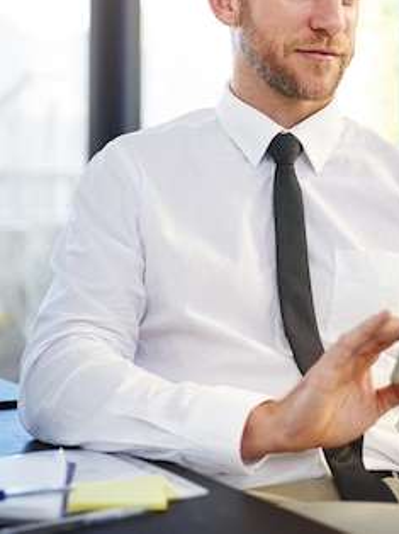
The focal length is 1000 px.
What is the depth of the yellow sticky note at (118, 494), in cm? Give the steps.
Edge pixels: (66, 495), (170, 491)
Real size ≈ 8.8 cm
Apparent size = √((170 − 66)² + (495 − 491)²) = 104 px
Distance = focal length × real size / apparent size = 1000 × 8.8 / 104 = 84.6 cm
